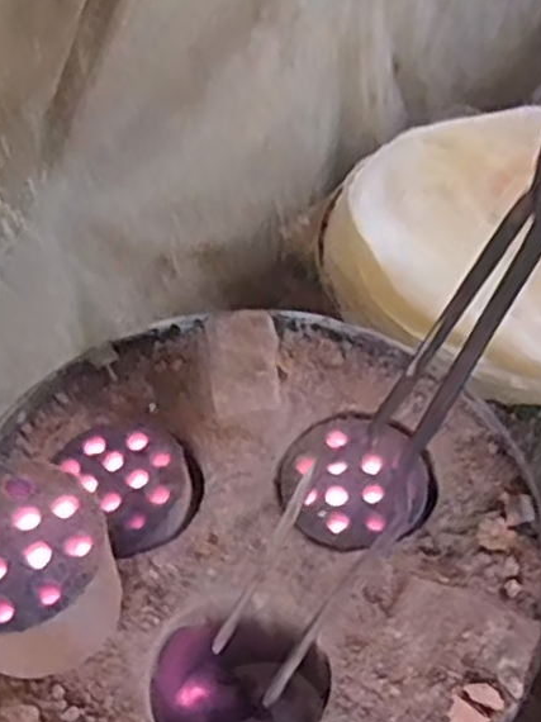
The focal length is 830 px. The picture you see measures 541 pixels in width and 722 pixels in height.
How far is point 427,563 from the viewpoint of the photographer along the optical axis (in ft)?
1.661

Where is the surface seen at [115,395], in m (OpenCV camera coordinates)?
(-0.114, 0.027, 0.613)

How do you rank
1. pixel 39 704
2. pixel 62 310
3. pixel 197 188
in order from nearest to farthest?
pixel 39 704 → pixel 62 310 → pixel 197 188

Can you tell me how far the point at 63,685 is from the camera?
0.478 m

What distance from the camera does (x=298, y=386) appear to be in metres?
0.607

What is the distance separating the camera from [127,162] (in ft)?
2.484

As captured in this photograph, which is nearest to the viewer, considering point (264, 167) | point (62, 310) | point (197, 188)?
point (62, 310)

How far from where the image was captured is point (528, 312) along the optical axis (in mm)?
764

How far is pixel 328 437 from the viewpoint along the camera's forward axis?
1.915 ft

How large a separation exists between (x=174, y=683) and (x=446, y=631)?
0.201 m

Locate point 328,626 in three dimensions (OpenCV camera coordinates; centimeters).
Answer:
(3.6, 16.3, 49.3)

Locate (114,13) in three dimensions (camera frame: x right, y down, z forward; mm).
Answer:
(-116, -256, 662)

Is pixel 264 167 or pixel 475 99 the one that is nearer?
pixel 264 167

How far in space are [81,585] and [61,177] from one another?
1.276ft

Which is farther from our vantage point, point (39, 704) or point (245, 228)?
point (245, 228)

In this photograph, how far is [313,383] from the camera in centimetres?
60.9

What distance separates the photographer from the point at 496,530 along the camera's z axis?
505 millimetres

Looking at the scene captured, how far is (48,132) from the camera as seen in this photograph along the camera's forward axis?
2.201 feet

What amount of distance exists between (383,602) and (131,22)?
0.477m

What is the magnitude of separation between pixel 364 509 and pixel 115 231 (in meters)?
0.389

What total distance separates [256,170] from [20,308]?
332 millimetres

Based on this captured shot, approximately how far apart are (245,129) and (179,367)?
1.157 ft

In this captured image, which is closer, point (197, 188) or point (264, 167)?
point (197, 188)
